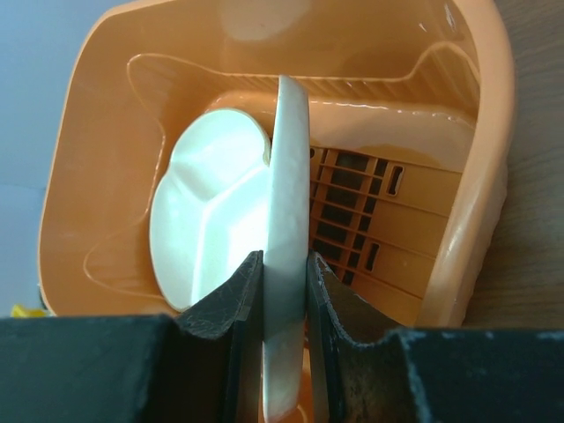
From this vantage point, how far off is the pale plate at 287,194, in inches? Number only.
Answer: 5.1
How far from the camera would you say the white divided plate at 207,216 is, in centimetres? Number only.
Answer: 35.7
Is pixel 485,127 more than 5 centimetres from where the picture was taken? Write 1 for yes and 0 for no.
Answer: 1
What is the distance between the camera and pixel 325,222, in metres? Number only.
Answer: 0.309
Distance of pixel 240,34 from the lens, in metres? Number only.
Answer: 0.256
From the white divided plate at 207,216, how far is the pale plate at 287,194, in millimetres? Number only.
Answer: 242
